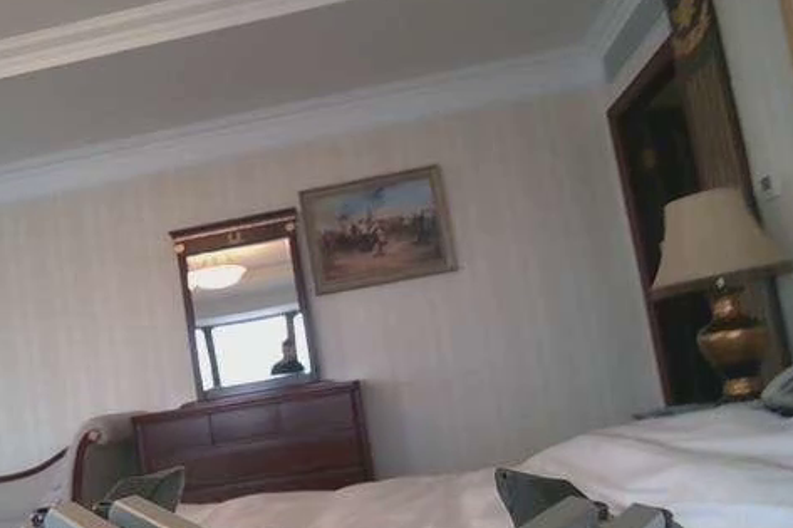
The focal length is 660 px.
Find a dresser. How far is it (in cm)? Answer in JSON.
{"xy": [294, 438], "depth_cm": 307.0}
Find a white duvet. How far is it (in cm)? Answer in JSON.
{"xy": [756, 483], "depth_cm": 74.1}
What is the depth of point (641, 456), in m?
1.049
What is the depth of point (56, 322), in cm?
370.7
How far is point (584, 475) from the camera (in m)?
1.211
